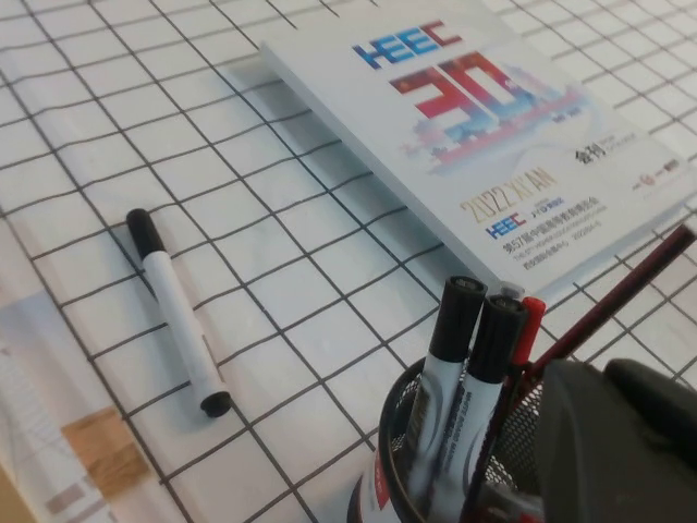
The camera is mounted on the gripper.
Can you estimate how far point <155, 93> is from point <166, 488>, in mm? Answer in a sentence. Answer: A straight line from point <166, 488> to point <155, 93> would be 305 mm long.
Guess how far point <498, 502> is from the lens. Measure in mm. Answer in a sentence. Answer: The estimated depth of point <498, 502> from the camera is 278 mm.
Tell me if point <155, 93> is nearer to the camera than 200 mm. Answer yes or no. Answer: no
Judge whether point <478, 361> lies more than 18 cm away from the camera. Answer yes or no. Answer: yes
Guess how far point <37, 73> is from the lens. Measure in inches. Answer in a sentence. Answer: Looking through the camera, point <37, 73> is about 19.2 in away.
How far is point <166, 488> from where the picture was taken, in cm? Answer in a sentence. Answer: The camera is separated from point <166, 488> by 31.1 cm.
